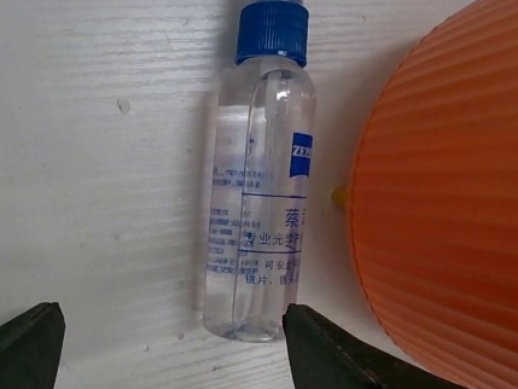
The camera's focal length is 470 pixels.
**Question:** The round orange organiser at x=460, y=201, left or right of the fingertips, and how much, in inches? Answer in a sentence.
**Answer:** For the fingers to line up with the round orange organiser at x=460, y=201, the hand should shift 2.7 in to the right.

